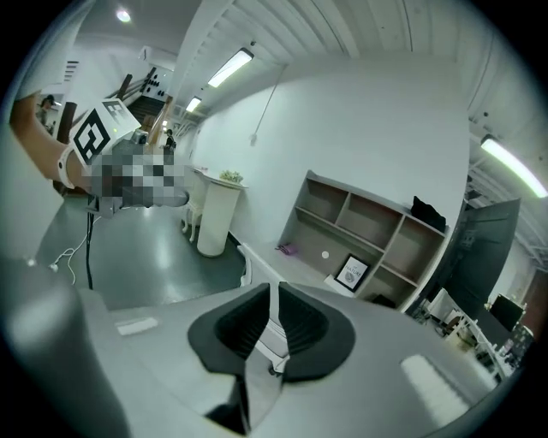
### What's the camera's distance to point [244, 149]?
About 156.8 centimeters.

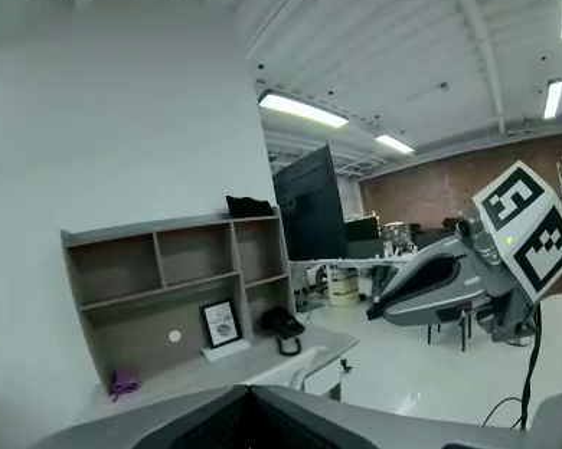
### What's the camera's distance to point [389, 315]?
About 20.0 centimeters.

